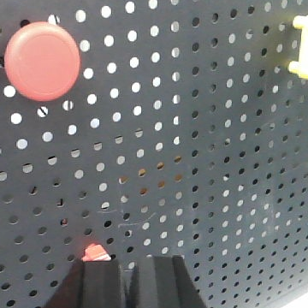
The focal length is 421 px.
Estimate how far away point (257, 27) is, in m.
0.300
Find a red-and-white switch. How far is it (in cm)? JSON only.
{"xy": [95, 251], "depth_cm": 30.0}
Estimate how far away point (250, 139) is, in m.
0.343
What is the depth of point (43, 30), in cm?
20.8
